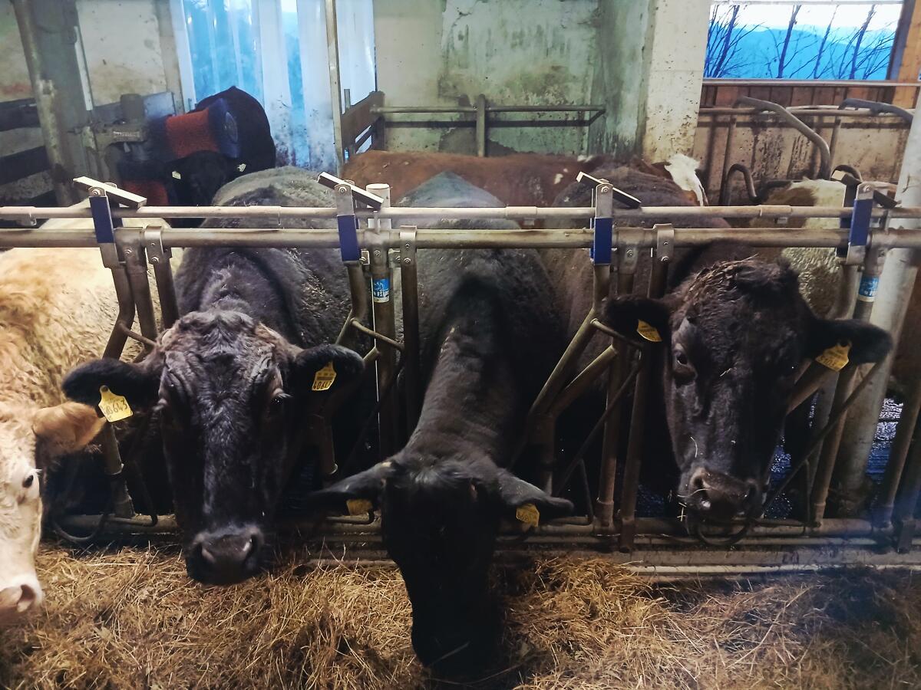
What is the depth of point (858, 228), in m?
1.825
